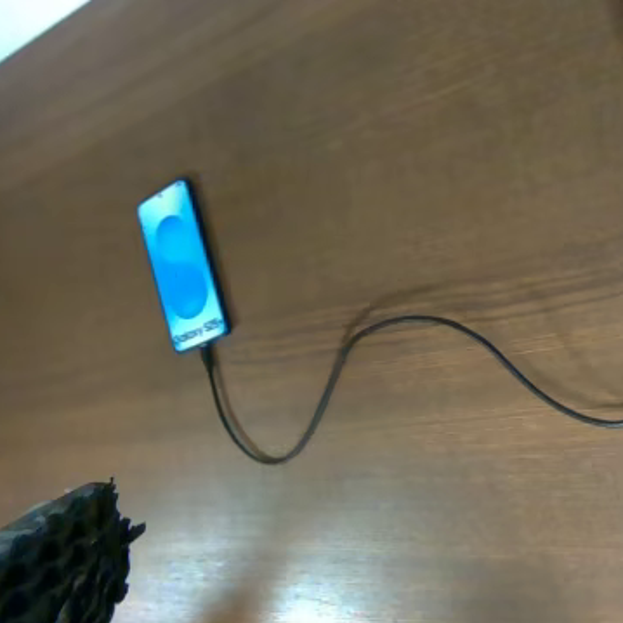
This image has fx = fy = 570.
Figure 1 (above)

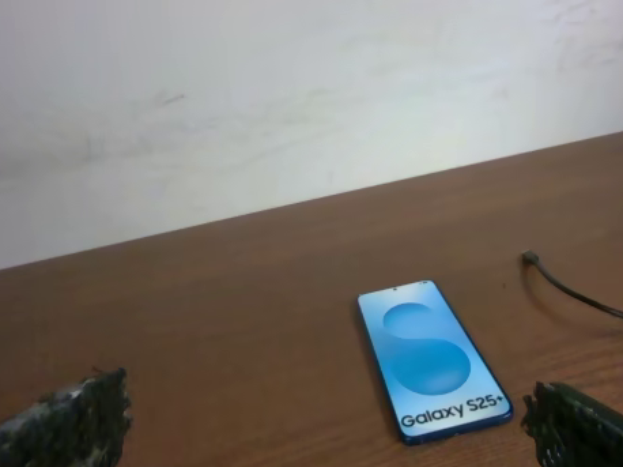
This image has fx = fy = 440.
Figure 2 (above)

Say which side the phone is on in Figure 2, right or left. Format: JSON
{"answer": "right"}
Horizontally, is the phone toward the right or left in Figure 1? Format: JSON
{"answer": "left"}
